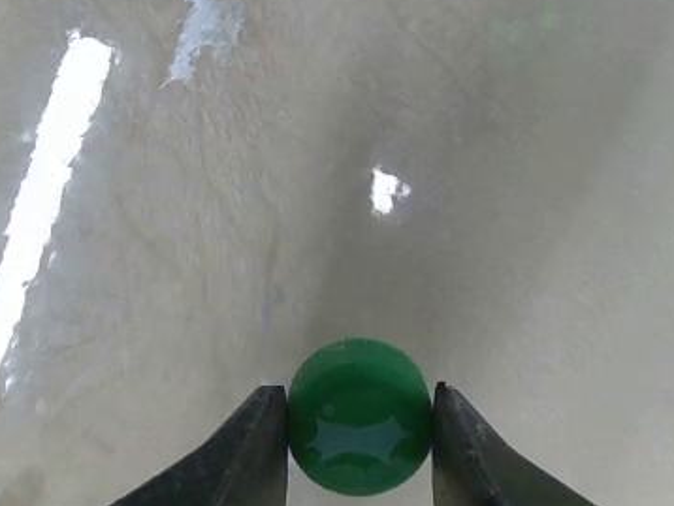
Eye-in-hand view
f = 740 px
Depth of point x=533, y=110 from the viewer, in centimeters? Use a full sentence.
The z-distance from the camera to point x=533, y=110 is 17.2 cm.
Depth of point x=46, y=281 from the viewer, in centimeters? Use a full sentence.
The z-distance from the camera to point x=46, y=281 is 17.0 cm.
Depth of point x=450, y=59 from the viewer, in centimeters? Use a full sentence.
The z-distance from the camera to point x=450, y=59 is 16.8 cm.
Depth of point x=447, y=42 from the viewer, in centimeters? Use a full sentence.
The z-distance from the camera to point x=447, y=42 is 16.8 cm.
